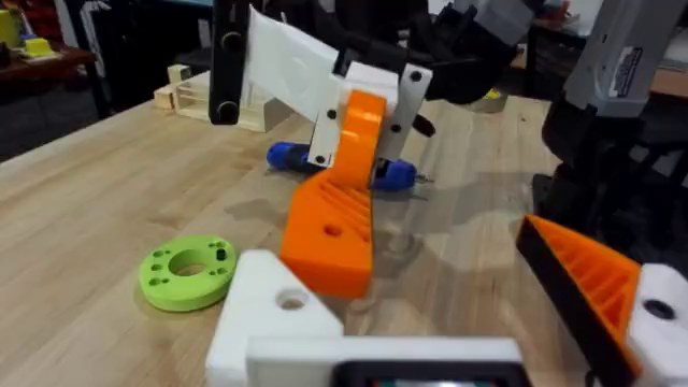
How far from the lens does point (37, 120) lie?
2520 millimetres

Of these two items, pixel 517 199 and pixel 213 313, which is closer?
pixel 213 313

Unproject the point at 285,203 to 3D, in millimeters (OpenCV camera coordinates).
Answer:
(-70, 8, 492)

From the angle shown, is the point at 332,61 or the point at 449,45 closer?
the point at 332,61

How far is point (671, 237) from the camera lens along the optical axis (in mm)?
1698

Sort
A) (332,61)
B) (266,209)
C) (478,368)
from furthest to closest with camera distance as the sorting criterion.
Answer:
(266,209) → (332,61) → (478,368)

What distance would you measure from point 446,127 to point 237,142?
1.233ft

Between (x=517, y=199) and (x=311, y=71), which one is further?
(x=517, y=199)

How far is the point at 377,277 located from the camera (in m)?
0.392

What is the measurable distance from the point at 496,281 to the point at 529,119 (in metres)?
0.496

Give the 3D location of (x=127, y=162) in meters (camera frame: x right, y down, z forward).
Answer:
(-0.304, -0.049, 0.557)

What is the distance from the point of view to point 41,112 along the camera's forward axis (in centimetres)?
263.8

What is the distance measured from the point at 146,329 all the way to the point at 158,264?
0.060 meters

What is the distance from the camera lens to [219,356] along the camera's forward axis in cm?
11.2

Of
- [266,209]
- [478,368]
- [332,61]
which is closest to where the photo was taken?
[478,368]

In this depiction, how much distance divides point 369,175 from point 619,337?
119 mm

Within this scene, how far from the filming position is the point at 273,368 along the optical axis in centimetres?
10.3

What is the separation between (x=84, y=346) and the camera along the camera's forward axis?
311 mm

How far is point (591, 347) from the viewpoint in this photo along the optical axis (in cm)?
14.2

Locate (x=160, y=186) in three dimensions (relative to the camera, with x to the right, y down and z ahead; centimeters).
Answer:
(-23.4, -1.4, 50.8)

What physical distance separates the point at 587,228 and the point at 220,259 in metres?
0.403

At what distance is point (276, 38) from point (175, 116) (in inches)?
18.26

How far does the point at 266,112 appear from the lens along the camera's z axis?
2.118 ft
